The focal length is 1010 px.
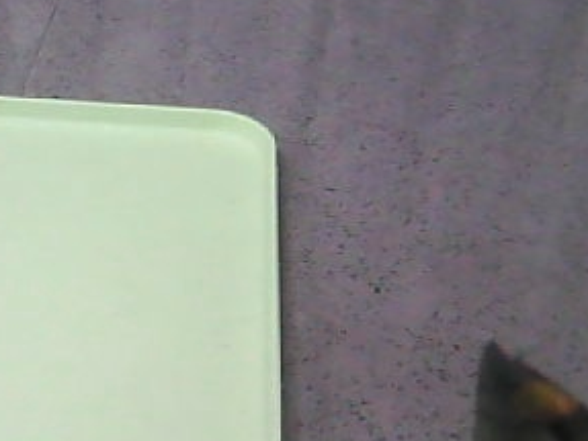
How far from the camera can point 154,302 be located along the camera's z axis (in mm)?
419

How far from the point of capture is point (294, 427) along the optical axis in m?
0.37

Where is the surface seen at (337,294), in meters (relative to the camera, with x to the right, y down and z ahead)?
(0.018, 0.031, 0.439)

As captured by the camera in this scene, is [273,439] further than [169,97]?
No

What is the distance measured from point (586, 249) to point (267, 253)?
0.15m

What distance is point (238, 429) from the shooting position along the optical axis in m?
0.37

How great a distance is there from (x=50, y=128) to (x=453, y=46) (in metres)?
0.27

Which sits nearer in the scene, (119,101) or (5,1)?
(119,101)

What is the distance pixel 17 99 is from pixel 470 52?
287 mm

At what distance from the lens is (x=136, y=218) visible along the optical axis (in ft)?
1.53

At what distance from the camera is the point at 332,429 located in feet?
1.23

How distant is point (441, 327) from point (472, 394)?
0.04 m

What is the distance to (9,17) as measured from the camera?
642mm

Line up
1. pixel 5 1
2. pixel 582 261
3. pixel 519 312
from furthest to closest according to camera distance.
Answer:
pixel 5 1, pixel 582 261, pixel 519 312

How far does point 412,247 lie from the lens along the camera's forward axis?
472 mm

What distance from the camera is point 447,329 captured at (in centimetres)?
42.8

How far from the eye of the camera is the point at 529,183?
0.53m

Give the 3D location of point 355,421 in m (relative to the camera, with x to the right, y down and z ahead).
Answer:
(0.022, 0.073, 0.380)

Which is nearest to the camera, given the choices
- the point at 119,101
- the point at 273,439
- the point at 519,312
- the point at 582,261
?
the point at 273,439

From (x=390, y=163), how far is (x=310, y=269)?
0.343 feet

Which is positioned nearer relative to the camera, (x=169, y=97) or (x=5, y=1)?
(x=169, y=97)

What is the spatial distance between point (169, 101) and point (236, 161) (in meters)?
0.07

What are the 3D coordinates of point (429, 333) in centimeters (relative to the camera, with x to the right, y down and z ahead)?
(5.4, 4.5, 42.4)
